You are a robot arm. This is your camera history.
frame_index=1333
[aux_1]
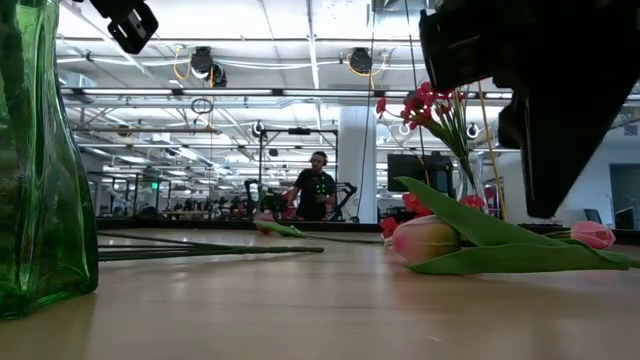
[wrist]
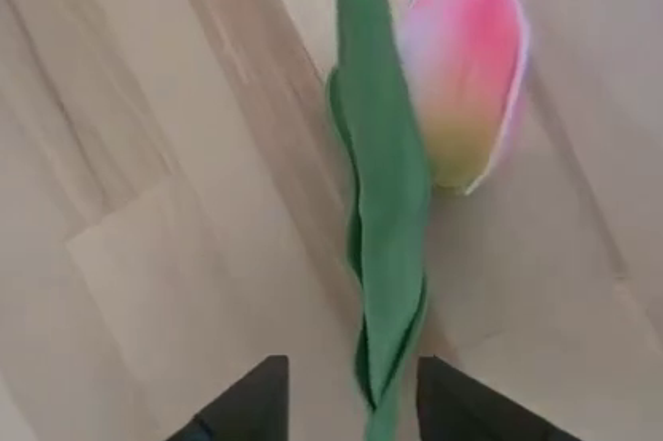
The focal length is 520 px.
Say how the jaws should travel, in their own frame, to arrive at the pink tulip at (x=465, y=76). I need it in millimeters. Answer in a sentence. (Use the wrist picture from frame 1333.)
Seen from the gripper's frame, the fingertips reach the pink tulip at (x=465, y=76) by moving 22 millimetres right, 59 millimetres up and 18 millimetres forward.
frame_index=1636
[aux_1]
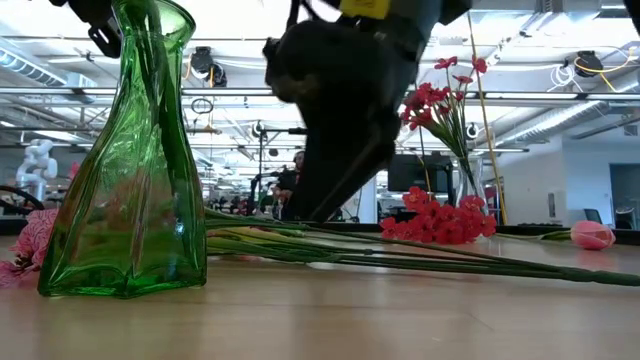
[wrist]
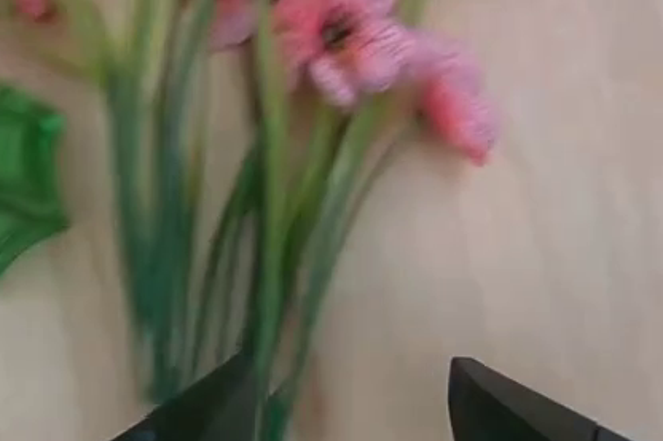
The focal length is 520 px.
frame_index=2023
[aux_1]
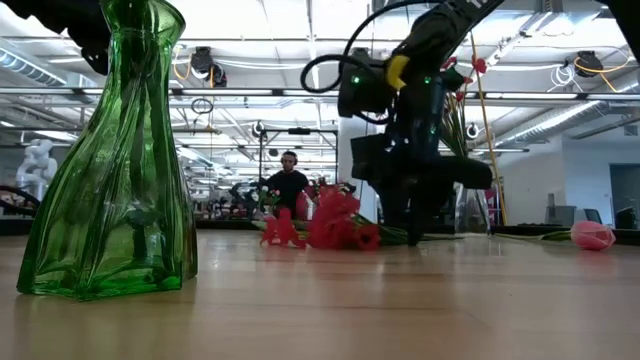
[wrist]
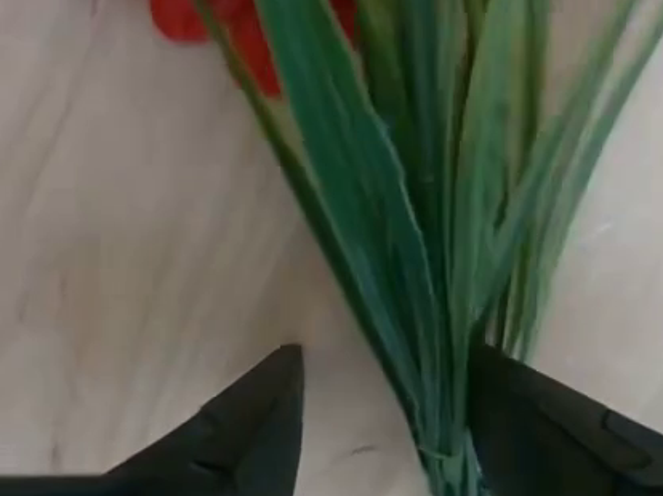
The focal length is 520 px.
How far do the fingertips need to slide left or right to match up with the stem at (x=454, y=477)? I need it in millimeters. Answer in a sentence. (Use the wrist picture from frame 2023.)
The lateral shift required before the jaws line up with the stem at (x=454, y=477) is 16 millimetres right.
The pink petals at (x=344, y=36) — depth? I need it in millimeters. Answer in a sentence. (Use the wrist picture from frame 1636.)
The pink petals at (x=344, y=36) appear at a camera distance of 131 millimetres.
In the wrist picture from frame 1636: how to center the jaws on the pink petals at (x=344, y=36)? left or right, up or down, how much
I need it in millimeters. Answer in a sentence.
In the plane normal to the approach direction, the tool must move to align with the pink petals at (x=344, y=36) by 1 millimetre left and 69 millimetres up.
